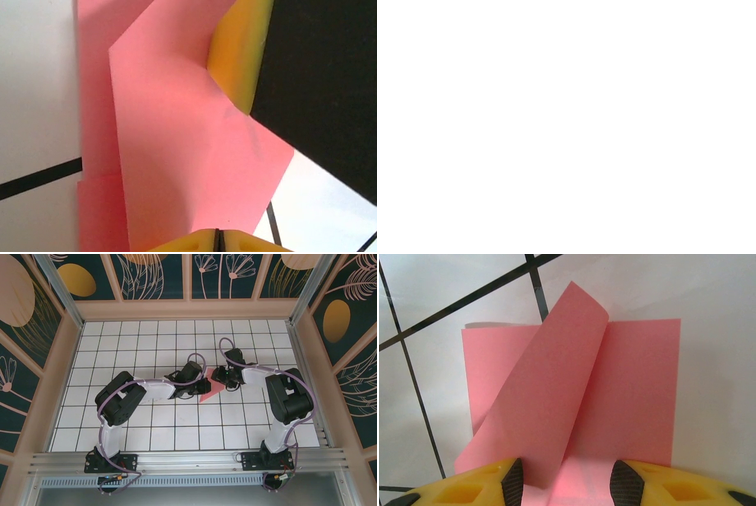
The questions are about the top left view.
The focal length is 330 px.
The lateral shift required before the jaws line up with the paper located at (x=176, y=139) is 0.6 in to the left.
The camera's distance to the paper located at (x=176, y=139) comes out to 4.5 in.
